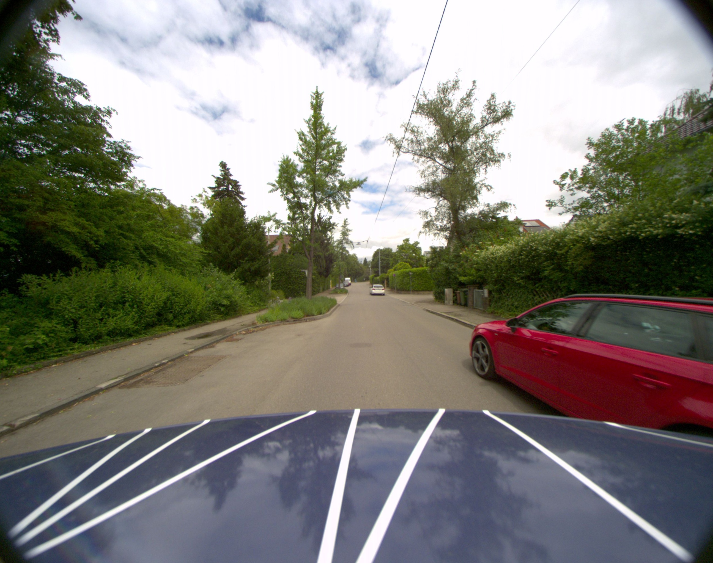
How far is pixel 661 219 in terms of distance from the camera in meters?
4.90

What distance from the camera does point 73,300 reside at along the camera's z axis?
5.48 metres

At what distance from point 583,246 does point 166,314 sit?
12363mm

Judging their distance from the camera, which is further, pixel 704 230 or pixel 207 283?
pixel 207 283

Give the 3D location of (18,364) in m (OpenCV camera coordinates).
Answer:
(-6.09, 1.43, 4.49)

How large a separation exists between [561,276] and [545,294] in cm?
130

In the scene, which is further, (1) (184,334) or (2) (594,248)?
(1) (184,334)

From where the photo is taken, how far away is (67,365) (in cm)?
503

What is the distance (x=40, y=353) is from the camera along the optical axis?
4.80 meters

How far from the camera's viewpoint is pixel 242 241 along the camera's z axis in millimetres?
15068

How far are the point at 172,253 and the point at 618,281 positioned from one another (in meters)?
15.4

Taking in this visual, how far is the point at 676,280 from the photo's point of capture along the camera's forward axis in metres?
4.97

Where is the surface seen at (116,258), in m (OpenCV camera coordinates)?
(-8.01, -0.87, 8.31)

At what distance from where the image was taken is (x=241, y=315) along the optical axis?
41.7 ft

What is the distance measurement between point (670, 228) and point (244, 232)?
1694 cm

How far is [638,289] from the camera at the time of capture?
18.8 feet

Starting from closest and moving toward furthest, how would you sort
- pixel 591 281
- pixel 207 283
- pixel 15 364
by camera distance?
pixel 15 364 < pixel 591 281 < pixel 207 283

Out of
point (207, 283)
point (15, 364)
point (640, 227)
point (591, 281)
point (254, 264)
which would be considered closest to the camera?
point (15, 364)

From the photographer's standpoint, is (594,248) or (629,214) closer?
(629,214)

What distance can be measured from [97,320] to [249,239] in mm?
9582

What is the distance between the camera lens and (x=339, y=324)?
1021 cm

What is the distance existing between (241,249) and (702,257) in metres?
16.5

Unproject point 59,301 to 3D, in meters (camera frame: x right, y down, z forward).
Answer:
(-6.41, 0.38, 5.37)
